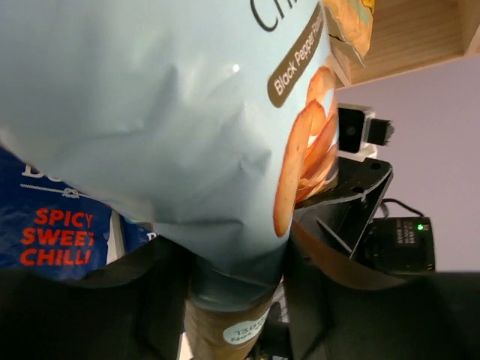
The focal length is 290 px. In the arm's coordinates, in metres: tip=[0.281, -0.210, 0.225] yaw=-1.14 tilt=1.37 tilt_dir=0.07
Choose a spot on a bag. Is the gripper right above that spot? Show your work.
Bag: at (54, 232)
Going straight down, the gripper lands at: (42, 237)
Error right in the image ≈ 0.008 m
Error up in the image ≈ 0.004 m
Image right, in the arm's axes = (cos(yaw), sin(yaw)) = (cos(-1.14), sin(-1.14)) = (0.418, -0.909)
Image up, in the arm's axes = (-sin(yaw), cos(yaw)) = (0.909, 0.418)
Move = error right * image right + error up * image up = 0.008 * (0.418, -0.909) + 0.004 * (0.909, 0.418) = (0.007, -0.006) m
Target = tip + move = (0.281, -0.210) + (0.007, -0.006) = (0.288, -0.216) m
Length of the move = sqrt(0.007^2 + (-0.006)^2) = 0.009 m
Lined up (within 0.02 m)? 0.009 < 0.02, so yes
